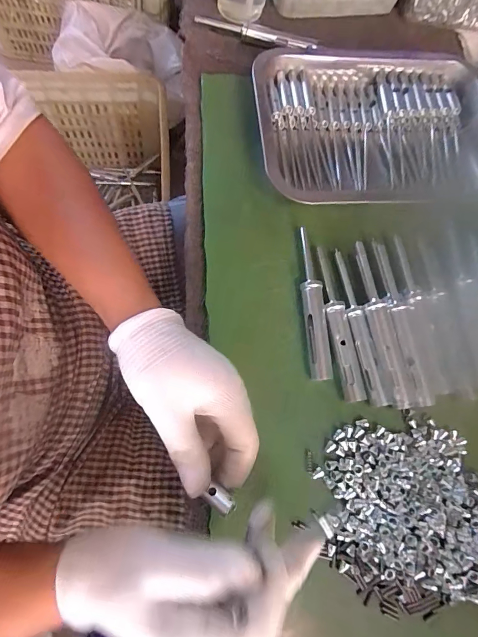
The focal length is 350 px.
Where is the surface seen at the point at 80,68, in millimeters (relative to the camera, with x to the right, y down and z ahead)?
(-375, -578, 808)

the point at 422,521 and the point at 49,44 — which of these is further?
the point at 49,44

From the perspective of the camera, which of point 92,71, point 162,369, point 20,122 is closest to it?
point 162,369

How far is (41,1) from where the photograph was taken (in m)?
0.960

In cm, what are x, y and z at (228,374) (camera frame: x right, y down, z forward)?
(-0.8, 3.8, 22.9)

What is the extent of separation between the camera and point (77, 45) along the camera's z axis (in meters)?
0.823

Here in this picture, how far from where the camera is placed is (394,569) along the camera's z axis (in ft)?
0.910

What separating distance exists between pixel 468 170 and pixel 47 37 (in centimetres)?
124.7

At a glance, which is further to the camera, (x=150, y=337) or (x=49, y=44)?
(x=49, y=44)

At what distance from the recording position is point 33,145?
0.885ft

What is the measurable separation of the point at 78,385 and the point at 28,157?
209 millimetres

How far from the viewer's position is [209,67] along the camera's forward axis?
40.7cm

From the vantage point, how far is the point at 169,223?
49.6 cm

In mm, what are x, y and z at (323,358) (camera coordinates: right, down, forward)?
(70, 36, 313)

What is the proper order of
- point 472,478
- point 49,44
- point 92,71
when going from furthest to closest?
point 49,44 → point 92,71 → point 472,478

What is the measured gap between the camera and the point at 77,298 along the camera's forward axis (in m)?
0.375

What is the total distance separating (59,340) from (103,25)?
3.319ft

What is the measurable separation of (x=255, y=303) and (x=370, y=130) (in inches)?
9.89

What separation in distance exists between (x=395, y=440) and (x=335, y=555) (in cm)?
10.4

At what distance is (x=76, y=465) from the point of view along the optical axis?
37.0 cm

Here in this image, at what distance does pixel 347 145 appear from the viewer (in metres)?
0.415

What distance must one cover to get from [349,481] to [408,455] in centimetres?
5.6

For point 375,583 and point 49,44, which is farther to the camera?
point 49,44
